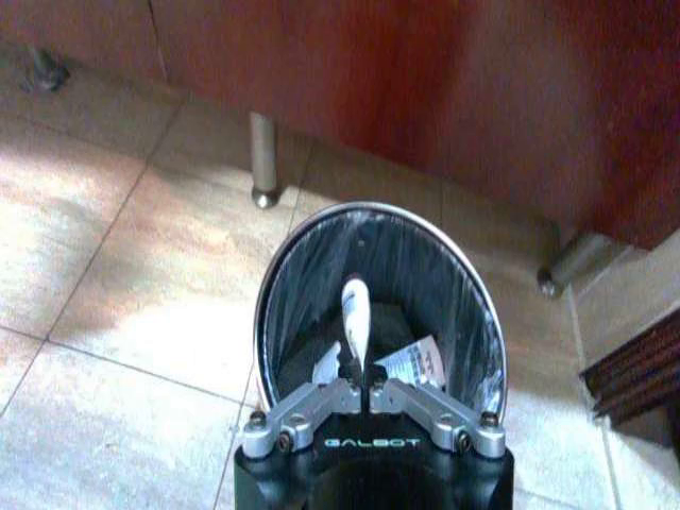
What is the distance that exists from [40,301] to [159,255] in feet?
0.556

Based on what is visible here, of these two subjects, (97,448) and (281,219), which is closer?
(97,448)

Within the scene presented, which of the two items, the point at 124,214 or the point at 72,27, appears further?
the point at 124,214

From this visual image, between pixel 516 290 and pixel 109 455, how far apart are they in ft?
2.312

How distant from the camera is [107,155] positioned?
0.655m

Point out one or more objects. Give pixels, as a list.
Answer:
- slim white tube (355,319)
- white printed wrapper (417,364)

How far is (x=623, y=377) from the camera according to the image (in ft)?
1.768

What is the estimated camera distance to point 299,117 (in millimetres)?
493

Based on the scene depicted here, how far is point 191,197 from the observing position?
648 millimetres

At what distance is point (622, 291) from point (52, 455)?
866 mm

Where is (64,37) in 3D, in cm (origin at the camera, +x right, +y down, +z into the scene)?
(-39.1, -23.5, 48.3)

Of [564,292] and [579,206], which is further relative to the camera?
[564,292]

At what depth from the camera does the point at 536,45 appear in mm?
383

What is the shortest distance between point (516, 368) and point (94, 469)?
65.4cm

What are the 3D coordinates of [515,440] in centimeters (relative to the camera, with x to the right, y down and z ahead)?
(27.7, 21.5, 55.7)

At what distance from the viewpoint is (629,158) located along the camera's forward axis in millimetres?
447

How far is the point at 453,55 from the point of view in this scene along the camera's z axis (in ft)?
1.332

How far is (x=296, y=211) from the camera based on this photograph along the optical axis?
2.222ft
